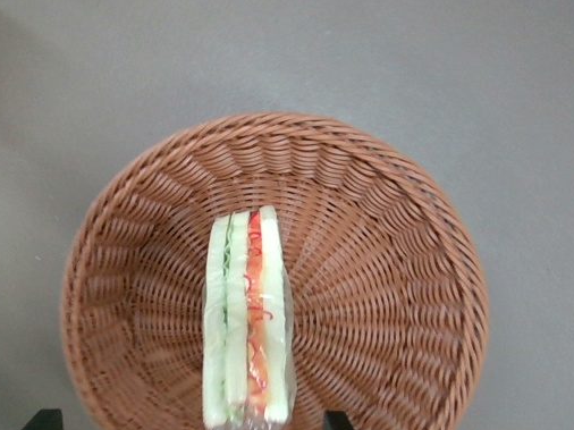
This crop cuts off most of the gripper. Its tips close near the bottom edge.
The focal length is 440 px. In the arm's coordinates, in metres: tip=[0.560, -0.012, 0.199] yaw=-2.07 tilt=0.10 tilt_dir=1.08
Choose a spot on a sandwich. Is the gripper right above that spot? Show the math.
Sandwich: at (248, 327)
Where the gripper would land: (223, 337)
Error right in the picture ≈ 0.015 m
Error up in the picture ≈ 0.006 m
Picture right, in the arm's axes = (cos(yaw), sin(yaw)) = (cos(-2.07), sin(-2.07)) = (-0.479, -0.878)
Picture up, in the arm's axes = (-sin(yaw), cos(yaw)) = (0.878, -0.479)
Move = error right × picture right + error up × picture up = 0.015 × (-0.479, -0.878) + 0.006 × (0.878, -0.479) = (-0.002, -0.016) m
New position = tip + move = (0.560, -0.012) + (-0.002, -0.016) = (0.558, -0.028) m
Distance to move = √((-0.002)² + (-0.016)²) = 0.016 m
Lined up (within 0.02 m)? 0.016 < 0.02, so yes
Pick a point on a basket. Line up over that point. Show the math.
Basket: at (407, 281)
Where the gripper would land: (223, 337)
Error right in the picture ≈ 0.130 m
Error up in the picture ≈ 0.018 m
Picture right, in the arm's axes = (cos(yaw), sin(yaw)) = (cos(-2.07), sin(-2.07)) = (-0.479, -0.878)
Picture up, in the arm's axes = (-sin(yaw), cos(yaw)) = (0.878, -0.479)
Move = error right × picture right + error up × picture up = 0.130 × (-0.479, -0.878) + 0.018 × (0.878, -0.479) = (-0.046, -0.123) m
New position = tip + move = (0.560, -0.012) + (-0.046, -0.123) = (0.514, -0.135) m
Distance to move = √((-0.046)² + (-0.123)²) = 0.131 m
Already lined up (within 0.02 m)? 0.131 ≥ 0.02, so no
